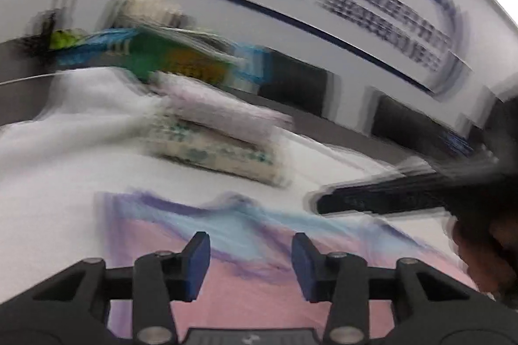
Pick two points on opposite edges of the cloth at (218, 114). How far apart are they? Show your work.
Actual span ≈ 5.0 cm
Endpoints: (213, 129), (226, 93)
Apparent span = sqrt((226 - 213)^2 + (129 - 93)^2) = 38 px
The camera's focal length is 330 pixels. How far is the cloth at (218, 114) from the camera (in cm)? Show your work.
Depth = focal length * actual span / apparent span = 330 * 5.0 / 38 = 43.4 cm
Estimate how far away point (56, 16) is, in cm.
61.0
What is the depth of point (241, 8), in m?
2.440
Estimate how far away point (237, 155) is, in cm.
44.5
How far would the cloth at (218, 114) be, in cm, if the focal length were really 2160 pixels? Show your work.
Depth = focal length * actual span / apparent span = 2160 * 5.0 / 38 = 284.2 cm
